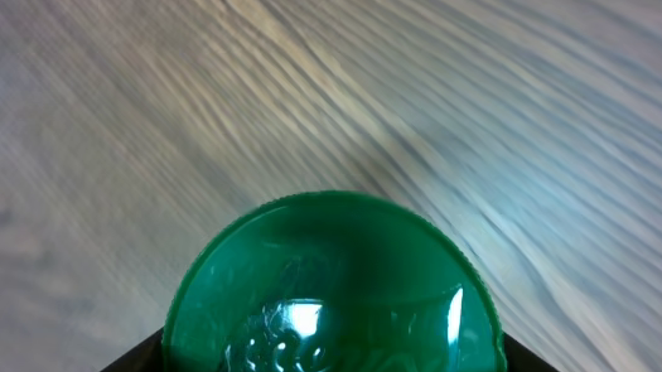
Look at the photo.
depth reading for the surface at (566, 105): 6.8 in
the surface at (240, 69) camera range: 7.6 in
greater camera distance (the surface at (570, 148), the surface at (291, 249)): the surface at (570, 148)
